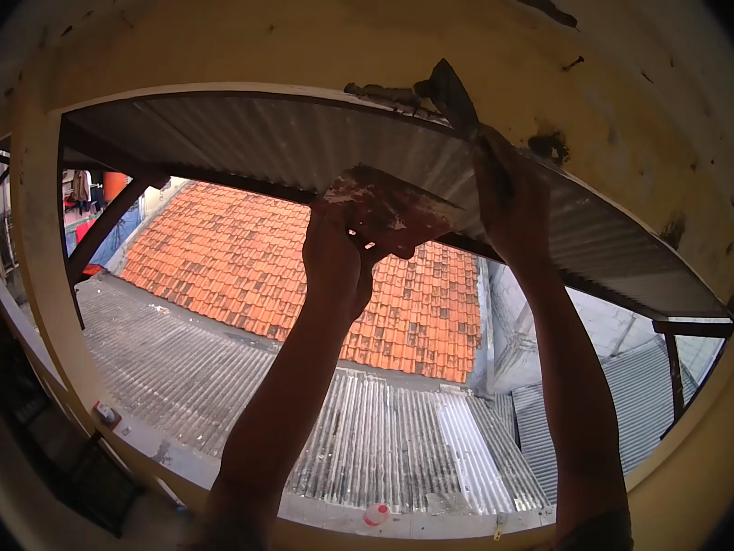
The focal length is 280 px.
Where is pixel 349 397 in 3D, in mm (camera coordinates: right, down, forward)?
(-206, 1456, 3177)

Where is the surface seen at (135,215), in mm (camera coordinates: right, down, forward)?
(-6010, -1535, 5425)

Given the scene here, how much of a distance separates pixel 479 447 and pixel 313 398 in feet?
10.68

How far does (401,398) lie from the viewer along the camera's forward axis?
10.924ft

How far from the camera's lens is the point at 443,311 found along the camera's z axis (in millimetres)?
4786

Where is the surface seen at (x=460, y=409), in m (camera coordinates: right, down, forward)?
(1.261, 1.793, 3.367)

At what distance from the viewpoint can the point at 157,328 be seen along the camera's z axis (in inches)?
123.44

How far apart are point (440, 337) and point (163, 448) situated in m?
4.24

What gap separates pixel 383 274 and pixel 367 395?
2296 millimetres

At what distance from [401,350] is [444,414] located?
1.24 meters

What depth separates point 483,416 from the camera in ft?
10.92

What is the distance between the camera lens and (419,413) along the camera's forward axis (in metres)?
3.15

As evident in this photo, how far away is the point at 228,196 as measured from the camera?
19.117 feet

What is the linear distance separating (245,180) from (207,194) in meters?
5.86

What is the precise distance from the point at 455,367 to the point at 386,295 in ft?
5.42

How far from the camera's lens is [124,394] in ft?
5.80

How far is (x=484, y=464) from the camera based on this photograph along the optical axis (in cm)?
232.3

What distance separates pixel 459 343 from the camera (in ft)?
14.67
